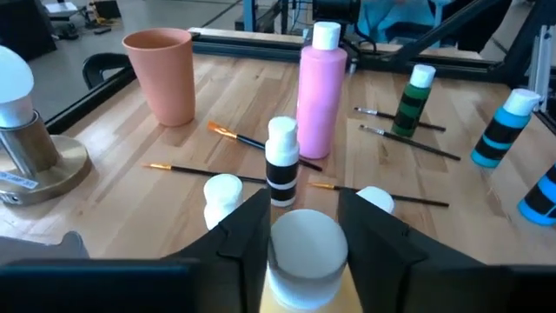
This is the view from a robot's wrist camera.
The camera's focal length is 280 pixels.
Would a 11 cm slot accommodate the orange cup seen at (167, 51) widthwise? Yes
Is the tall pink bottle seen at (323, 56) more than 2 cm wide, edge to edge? Yes
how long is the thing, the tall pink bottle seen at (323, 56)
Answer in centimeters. 16.3 cm.
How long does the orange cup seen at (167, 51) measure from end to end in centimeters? My estimate is 13.3 cm.
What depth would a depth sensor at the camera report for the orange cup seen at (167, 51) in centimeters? 34.1 cm.
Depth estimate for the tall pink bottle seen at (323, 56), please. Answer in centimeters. Estimated at 28.8 cm.
